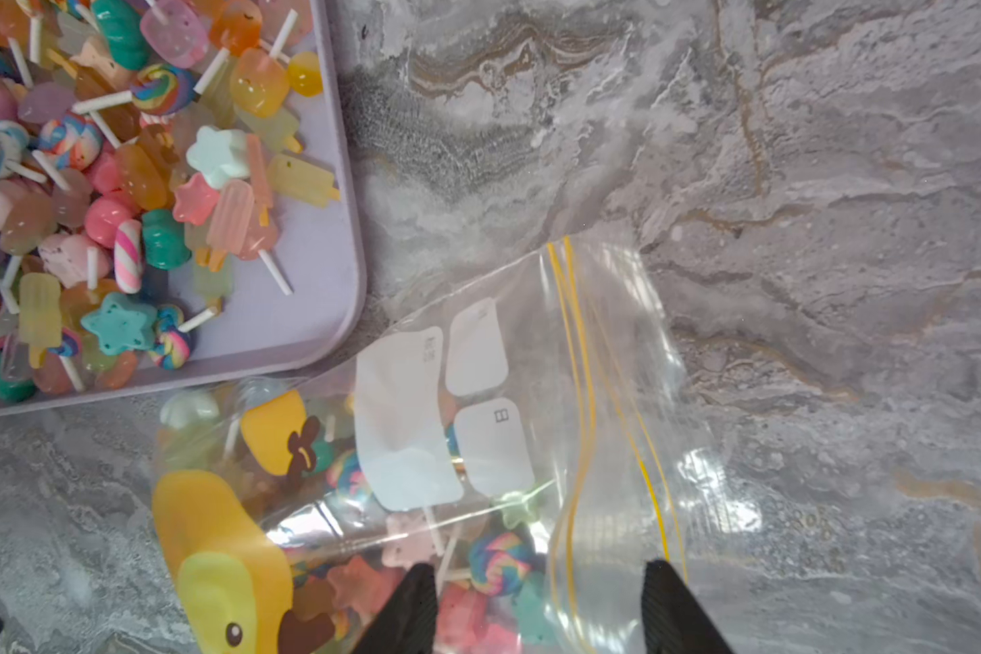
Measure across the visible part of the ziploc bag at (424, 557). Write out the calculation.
Physical size ≈ 19.9 cm
Edges: (199, 643), (708, 450)
Apparent size = sqrt((708 - 199)^2 + (643 - 450)^2) = 544 px
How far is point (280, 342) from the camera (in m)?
0.197
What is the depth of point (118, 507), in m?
0.221
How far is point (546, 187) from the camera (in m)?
0.177
